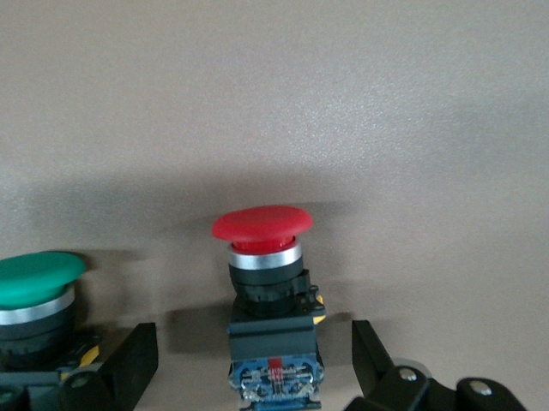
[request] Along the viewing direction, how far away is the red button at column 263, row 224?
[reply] 4.9 inches
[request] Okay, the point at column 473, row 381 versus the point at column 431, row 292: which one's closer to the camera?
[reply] The point at column 473, row 381
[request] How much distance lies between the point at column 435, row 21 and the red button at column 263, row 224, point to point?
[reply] 4.4 inches
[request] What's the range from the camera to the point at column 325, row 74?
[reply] 5.6 inches
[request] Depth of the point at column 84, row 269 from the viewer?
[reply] 5.5 inches
